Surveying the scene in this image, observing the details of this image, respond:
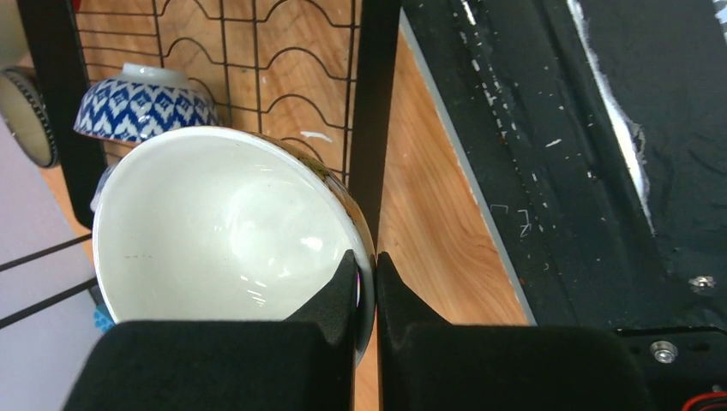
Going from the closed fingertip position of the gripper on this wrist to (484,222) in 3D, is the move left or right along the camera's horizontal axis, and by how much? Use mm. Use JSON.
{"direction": "right", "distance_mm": 87}

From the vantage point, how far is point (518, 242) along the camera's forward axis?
27.3 centimetres

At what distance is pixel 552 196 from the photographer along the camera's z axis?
0.25 meters

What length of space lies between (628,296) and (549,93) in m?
0.14

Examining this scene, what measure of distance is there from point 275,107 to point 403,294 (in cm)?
26.4

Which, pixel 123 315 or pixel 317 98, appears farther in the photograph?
pixel 317 98

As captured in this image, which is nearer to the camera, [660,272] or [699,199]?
[699,199]

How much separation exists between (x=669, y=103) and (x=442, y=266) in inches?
7.21

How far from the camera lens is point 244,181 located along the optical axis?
16.1 cm

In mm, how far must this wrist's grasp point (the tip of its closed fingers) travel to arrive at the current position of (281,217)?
47

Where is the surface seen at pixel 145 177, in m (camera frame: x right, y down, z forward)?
(-0.086, -0.012, 0.141)

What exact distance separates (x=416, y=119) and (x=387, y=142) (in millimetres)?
32

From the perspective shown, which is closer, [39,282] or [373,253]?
[373,253]

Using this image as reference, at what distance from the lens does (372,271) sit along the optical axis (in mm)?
118

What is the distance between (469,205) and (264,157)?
0.590ft

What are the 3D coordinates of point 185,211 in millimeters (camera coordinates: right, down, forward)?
(-82, 1, 165)

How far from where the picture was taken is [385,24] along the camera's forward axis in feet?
0.74

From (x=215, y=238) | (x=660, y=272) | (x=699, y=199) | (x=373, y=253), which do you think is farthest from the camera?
(x=660, y=272)

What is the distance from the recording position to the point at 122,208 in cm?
14.5

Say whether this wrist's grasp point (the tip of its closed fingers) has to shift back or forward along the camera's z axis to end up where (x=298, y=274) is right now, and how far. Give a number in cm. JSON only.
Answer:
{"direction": "forward", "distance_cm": 2.6}

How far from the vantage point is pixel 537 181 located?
250 mm

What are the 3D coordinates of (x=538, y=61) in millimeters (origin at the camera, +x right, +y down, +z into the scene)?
(103, -91, 225)

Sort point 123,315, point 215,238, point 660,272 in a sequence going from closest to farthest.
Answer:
point 123,315, point 215,238, point 660,272

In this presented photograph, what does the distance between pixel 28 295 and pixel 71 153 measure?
325 millimetres

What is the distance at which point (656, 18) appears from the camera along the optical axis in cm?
19.1

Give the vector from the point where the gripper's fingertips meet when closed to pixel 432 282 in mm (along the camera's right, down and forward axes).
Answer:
(54, 45, 169)

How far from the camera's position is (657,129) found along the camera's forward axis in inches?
8.09
